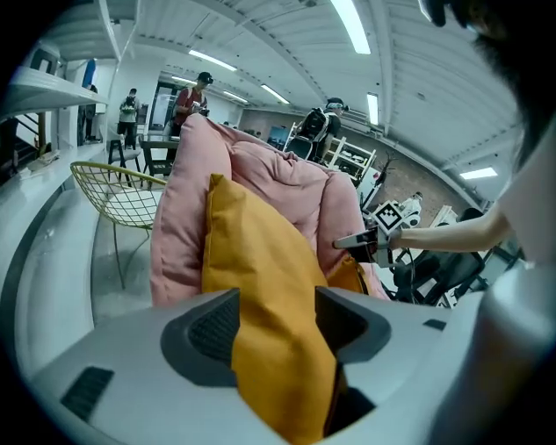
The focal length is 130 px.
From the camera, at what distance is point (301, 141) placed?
4.521 ft

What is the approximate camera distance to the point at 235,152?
30.3 cm

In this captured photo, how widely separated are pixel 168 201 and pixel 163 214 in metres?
0.022

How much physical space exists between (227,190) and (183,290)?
6.29 inches

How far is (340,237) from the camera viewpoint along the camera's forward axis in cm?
47.6

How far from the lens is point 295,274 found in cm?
16.0

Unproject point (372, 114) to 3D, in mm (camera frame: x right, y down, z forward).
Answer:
(2044, -2320, 1999)

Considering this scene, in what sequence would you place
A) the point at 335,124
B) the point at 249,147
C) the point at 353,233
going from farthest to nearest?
the point at 335,124 > the point at 353,233 > the point at 249,147

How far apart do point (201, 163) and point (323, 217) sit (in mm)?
448

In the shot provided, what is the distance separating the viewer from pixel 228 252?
140 mm

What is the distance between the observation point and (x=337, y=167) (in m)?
3.606

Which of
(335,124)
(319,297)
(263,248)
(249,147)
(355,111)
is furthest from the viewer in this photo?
(355,111)

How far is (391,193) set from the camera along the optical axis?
3160 mm

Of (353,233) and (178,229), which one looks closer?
(178,229)

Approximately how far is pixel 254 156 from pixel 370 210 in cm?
428.1

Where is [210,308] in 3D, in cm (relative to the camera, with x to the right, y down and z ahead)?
(-3.5, 4.5, 5.7)

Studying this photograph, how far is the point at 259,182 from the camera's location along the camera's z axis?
0.339 m

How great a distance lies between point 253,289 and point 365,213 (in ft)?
13.642

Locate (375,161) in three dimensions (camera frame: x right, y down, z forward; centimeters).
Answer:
(283.7, -176.2, 314.5)

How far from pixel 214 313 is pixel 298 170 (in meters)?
0.423

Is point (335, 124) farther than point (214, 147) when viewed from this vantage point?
Yes

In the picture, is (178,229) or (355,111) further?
(355,111)

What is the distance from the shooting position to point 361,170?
322.9 cm
